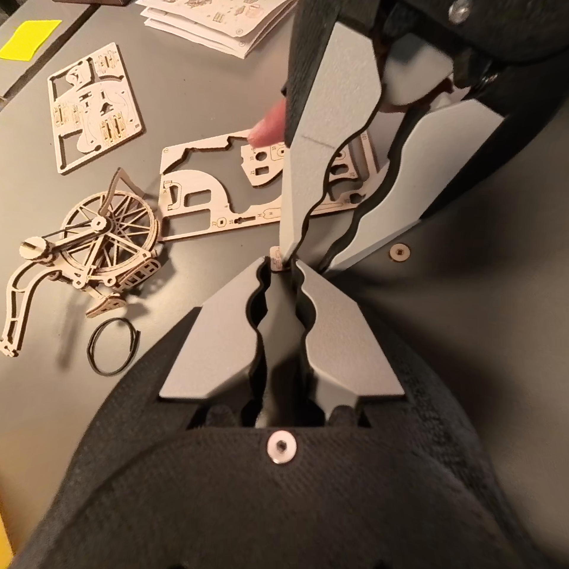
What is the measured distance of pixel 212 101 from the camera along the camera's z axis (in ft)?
0.721

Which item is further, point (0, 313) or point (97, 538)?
point (0, 313)

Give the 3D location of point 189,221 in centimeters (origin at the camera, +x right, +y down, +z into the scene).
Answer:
(-7.3, -4.9, 18.3)

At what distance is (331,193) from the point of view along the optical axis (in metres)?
0.168

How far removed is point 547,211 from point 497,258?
41 mm

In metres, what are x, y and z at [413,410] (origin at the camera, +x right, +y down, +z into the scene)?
(0.033, 0.032, 0.061)

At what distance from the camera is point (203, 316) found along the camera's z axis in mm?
90

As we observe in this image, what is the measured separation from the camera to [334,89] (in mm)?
89

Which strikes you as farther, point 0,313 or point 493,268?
point 0,313

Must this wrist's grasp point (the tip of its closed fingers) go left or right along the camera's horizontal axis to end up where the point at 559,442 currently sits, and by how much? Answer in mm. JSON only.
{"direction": "right", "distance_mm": 122}

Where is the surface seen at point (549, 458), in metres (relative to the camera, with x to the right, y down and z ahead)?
(0.117, 0.077, 0.105)

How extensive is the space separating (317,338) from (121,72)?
1.163 ft

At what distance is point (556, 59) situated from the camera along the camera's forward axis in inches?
2.92

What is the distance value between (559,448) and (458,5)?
0.174 m

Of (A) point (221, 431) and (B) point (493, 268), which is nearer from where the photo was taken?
(A) point (221, 431)

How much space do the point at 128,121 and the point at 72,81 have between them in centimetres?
12.1

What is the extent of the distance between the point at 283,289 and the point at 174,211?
10.7cm

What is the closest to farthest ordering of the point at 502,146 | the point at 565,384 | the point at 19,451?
the point at 502,146, the point at 565,384, the point at 19,451

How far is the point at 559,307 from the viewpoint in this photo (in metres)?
0.122

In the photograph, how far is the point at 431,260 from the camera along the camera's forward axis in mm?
141

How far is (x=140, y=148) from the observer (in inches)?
8.60

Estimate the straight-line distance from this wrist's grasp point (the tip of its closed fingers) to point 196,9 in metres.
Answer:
0.290

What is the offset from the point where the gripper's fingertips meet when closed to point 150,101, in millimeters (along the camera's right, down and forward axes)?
(-133, -166, 84)

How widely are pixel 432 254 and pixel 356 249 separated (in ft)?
0.182

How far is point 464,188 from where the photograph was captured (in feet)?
0.322

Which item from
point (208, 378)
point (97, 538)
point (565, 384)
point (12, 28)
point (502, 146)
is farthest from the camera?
point (12, 28)

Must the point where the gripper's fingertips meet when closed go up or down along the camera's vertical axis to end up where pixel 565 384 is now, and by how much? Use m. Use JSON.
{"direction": "down", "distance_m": 0.062}
